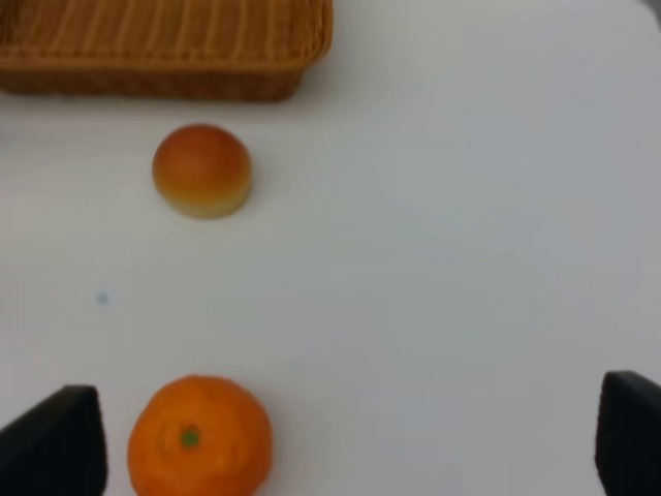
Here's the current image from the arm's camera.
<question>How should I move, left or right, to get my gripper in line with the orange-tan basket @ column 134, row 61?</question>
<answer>left</answer>
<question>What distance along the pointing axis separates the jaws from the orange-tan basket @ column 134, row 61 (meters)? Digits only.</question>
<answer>0.345</answer>
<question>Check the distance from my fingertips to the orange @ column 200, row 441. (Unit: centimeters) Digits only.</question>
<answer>20.3</answer>
